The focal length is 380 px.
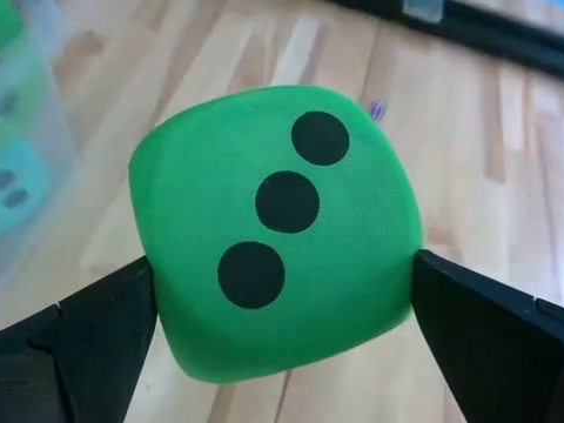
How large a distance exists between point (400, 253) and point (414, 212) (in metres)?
0.01

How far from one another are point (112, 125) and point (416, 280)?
323 millimetres

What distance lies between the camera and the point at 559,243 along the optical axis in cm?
39.0

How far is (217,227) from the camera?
99mm

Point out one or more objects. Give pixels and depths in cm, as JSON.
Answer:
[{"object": "bright green die", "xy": [276, 229], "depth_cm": 10.1}]

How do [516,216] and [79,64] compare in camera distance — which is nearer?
[79,64]

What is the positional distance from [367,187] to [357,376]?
0.737 feet

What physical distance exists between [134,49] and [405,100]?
30.3 cm

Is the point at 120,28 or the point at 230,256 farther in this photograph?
the point at 120,28

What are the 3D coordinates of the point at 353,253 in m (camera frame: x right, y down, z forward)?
(0.019, 0.011, 0.103)

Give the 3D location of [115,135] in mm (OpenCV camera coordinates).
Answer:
(-152, -69, 339)

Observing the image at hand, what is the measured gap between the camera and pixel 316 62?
440mm

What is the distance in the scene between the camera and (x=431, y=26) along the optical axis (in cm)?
49.6

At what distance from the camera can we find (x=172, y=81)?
1.255ft

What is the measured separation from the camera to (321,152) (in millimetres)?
108

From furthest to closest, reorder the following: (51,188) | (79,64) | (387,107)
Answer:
(387,107), (79,64), (51,188)

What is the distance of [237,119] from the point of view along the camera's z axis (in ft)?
0.35

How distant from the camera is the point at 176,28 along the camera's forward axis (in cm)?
42.0
